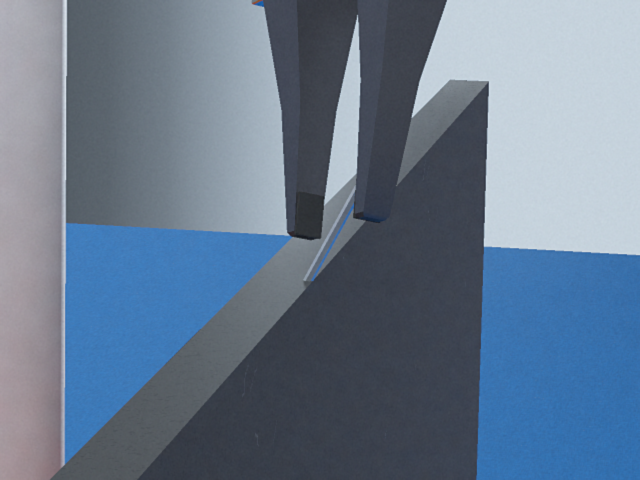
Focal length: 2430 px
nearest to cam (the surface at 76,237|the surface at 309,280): surface at 309,280
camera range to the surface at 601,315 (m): 4.968
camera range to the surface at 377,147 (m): 0.753
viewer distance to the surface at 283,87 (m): 0.809
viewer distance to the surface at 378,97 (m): 0.752
